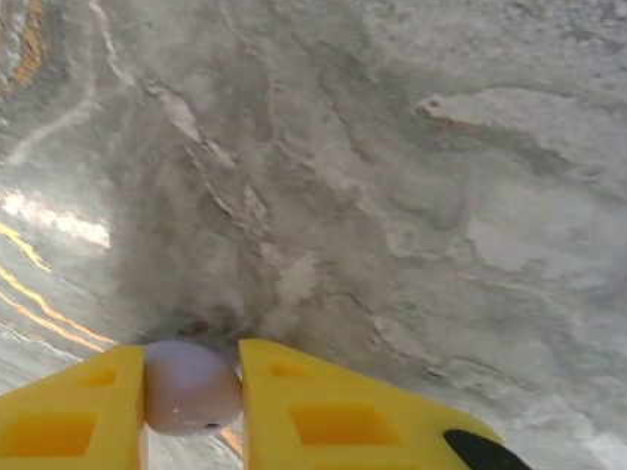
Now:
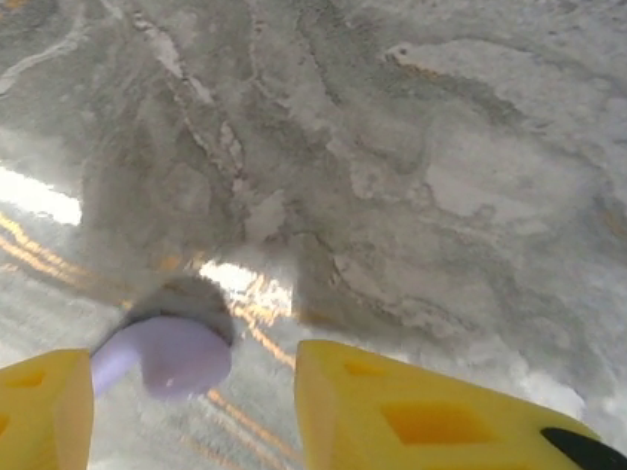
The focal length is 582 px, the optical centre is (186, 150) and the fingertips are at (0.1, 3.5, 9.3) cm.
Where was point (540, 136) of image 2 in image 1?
[591, 184]
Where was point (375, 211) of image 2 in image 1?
[414, 270]
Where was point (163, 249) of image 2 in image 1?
[192, 315]
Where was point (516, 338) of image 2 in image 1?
[579, 397]
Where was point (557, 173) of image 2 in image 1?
[613, 222]
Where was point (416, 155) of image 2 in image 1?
[455, 210]
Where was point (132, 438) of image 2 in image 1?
out of view
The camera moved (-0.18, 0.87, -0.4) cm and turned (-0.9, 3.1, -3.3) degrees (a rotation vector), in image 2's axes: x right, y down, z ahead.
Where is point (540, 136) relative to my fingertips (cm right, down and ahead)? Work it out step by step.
Match in image 1: (591, 184)
Lens distortion: small
Corrected for the turn = (591, 184) rotated by (0.9, -3.1, 3.3) degrees = (543, 195)
Shift in y = 195 - 136 = 59 px
Pixels from centre = 195 - 150 = 45 px
Depth = (focal length · move down - pixels from centre · move ahead) / shift = (582 · 0.87 - 45 · (-0.4)) / 59 = (506.34 - (-18)) / 59 = 524.34 / 59 = 8.9 cm
Right of the camera = (x - centre x) · depth / focal length = (540 - 186) · 8.9 / 582 = 5.4 cm
Down from the camera = (y - centre y) · depth / focal length = (136 - 150) · 8.9 / 582 = -0.2 cm
Offset = (right, down, depth) - fingertips = (5.4, -0.2, 8.9) - (0.1, 3.5, 9.3) = (5.3, -3.7, -0.4) cm
Is that point where the fingertips would close? no
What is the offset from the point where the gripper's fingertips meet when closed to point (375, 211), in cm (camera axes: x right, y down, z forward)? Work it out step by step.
Match in image 1: (414, 270)
Lens distortion: small
Corrected for the turn = (414, 270) rotated by (0.9, -3.1, 3.3) degrees = (371, 270)
Shift in y = 270 - 211 = 59 px
Pixels from centre = 270 - 150 = 120 px
Depth = (focal length · move down - pixels from centre · move ahead) / shift = (582 · 0.87 - 120 · (-0.4)) / 59 = (506.34 - (-48)) / 59 = 554.34 / 59 = 9.4 cm
Right of the camera = (x - centre x) · depth / focal length = (375 - 186) · 9.4 / 582 = 3.1 cm
Down from the camera = (y - centre y) · depth / focal length = (211 - 150) · 9.4 / 582 = 1.0 cm
Offset = (right, down, depth) - fingertips = (3.1, 1.0, 9.4) - (0.1, 3.5, 9.3) = (3.0, -2.5, 0.1) cm
Is that point where the fingertips would close? no
